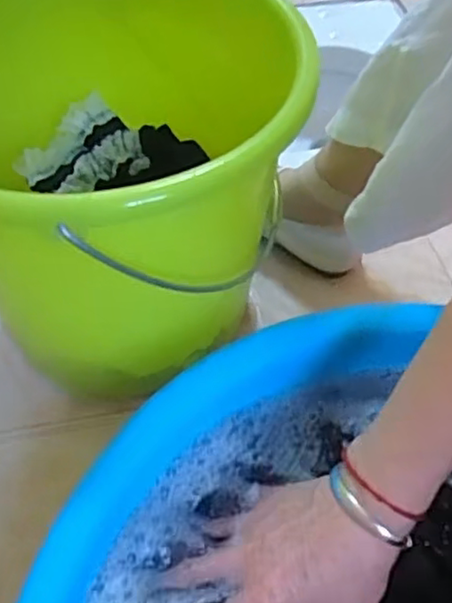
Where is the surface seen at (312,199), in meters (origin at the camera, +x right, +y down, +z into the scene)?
(0.088, -0.104, 0.665)

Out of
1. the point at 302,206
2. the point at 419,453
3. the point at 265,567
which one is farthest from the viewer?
the point at 302,206

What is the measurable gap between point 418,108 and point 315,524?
279 mm

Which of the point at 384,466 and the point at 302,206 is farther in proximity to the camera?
the point at 302,206

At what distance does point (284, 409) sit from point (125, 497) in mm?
126

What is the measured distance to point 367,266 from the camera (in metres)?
0.727

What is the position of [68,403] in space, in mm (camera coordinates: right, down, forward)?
(-146, 93, 627)

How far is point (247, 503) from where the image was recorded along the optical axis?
44.8 cm

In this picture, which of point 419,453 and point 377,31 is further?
point 377,31

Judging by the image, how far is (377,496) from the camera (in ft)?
1.230

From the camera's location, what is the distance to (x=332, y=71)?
1008 millimetres

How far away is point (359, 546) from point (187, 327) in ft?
0.808

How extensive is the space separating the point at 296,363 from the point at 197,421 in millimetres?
81

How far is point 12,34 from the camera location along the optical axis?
53.7 centimetres

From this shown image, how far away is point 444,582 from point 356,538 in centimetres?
9.3

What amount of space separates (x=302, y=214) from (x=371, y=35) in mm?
500

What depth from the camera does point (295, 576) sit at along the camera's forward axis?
1.273 feet

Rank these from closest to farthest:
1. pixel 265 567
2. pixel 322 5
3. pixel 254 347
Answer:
pixel 265 567 < pixel 254 347 < pixel 322 5

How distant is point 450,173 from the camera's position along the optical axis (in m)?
0.495

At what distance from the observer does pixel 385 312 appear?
48.3 centimetres

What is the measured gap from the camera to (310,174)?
25.78 inches

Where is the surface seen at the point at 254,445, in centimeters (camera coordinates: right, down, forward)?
(1.9, 9.6, 46.6)

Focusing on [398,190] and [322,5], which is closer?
[398,190]
